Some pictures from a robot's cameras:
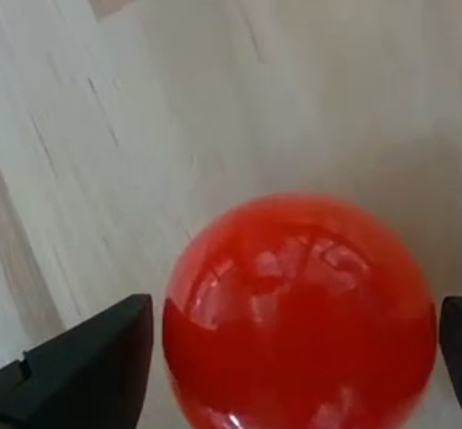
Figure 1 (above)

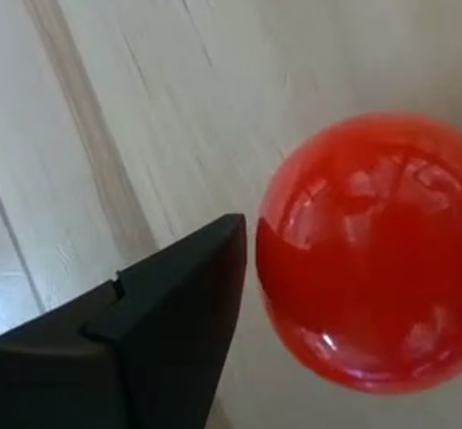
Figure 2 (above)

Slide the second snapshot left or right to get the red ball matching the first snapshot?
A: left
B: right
A: left
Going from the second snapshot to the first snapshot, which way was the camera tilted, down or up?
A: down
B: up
B: up
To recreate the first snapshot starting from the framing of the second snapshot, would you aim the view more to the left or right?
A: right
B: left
A: right
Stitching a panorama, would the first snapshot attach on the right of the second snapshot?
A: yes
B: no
A: yes
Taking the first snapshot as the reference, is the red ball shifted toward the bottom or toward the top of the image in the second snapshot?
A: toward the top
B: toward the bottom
A: toward the top
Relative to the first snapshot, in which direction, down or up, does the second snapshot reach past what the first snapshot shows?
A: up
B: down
B: down
